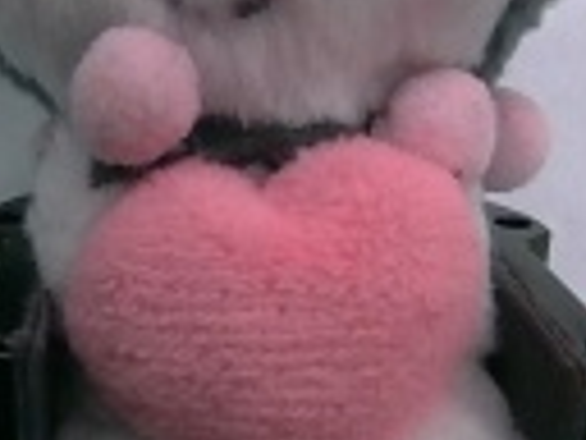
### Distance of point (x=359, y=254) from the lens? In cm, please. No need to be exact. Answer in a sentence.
The range from the camera to point (x=359, y=254) is 6 cm.

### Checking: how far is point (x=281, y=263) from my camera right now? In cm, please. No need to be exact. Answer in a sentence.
The scene depth at point (x=281, y=263) is 6 cm.

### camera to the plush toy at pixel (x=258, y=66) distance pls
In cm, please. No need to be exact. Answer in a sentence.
The distance from the camera to the plush toy at pixel (x=258, y=66) is 7 cm.

